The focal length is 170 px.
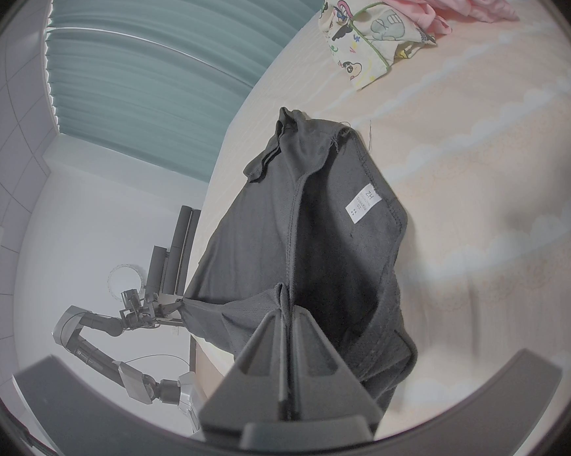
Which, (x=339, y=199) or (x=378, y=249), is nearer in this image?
(x=378, y=249)

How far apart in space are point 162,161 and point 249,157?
2.282 meters

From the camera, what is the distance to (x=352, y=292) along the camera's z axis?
0.378 feet

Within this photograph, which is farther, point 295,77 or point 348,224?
point 295,77

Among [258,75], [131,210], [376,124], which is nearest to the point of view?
[376,124]

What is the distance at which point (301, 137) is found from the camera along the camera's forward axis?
0.725 ft

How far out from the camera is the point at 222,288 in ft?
1.082

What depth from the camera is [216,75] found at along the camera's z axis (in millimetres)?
1073

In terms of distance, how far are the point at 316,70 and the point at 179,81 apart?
1.628 m

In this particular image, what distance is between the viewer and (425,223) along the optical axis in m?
0.092

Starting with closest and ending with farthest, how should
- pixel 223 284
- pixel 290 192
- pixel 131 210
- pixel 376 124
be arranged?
pixel 376 124 < pixel 290 192 < pixel 223 284 < pixel 131 210

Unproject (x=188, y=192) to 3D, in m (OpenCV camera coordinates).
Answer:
(-1.380, -0.501, 2.193)

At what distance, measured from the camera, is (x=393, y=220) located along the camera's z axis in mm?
110

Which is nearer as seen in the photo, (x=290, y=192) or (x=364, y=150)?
(x=364, y=150)

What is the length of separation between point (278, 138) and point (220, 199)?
387 millimetres

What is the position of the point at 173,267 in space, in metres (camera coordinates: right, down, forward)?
(-1.406, 0.511, 1.881)

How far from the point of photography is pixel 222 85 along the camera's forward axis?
1.168 meters

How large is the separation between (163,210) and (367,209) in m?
2.542

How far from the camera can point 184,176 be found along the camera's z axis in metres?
2.178

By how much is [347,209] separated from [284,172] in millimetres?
130

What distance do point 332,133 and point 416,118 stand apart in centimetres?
8.6

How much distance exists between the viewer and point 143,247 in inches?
71.15

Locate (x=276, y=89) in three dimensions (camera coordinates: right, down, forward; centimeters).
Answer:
(-2.6, -43.8, 44.3)
